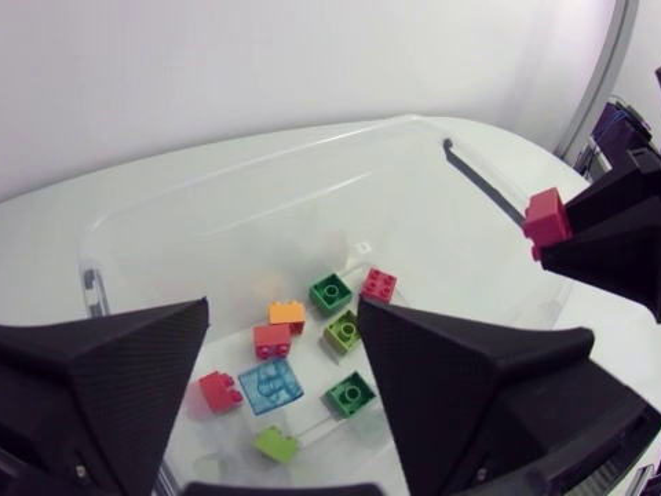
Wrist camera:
(1) Of the two, the spot at (84, 434) and the light blue brick at (271, 389), which one is farther back?
[1] the light blue brick at (271, 389)
[2] the spot at (84, 434)
Solution: 1
(2) Say the depth of the red brick at (221, 393).
[1] 22 centimetres
[2] 35 centimetres
[3] 56 centimetres
[4] 90 centimetres
Solution: 1
(3) Which has more distance from the camera: the spot at (278, 230) or the spot at (464, 263)?
[1] the spot at (278, 230)
[2] the spot at (464, 263)
Solution: 2
(4) Depth-wise, which is further back, the spot at (119, 61) or the spot at (179, 222)?
[1] the spot at (179, 222)
[2] the spot at (119, 61)
Solution: 2
